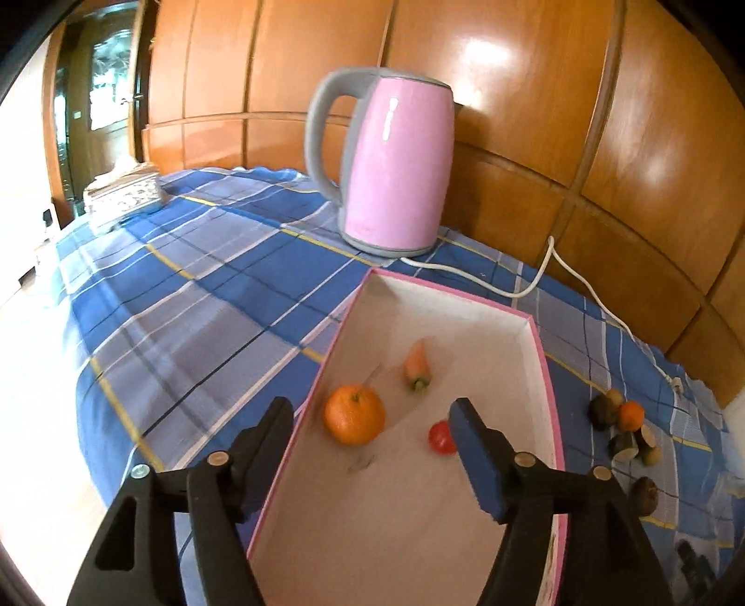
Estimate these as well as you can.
the orange fruit at pixel 353,413 est. width:
37 millimeters.
the carrot z distance from camera:
208 millimeters.
spatial distance the orange fruit at pixel 353,413 to the carrot at pixel 417,373:
66 millimeters.
farther one between the orange fruit at pixel 353,413 and the pink kettle:
The pink kettle.
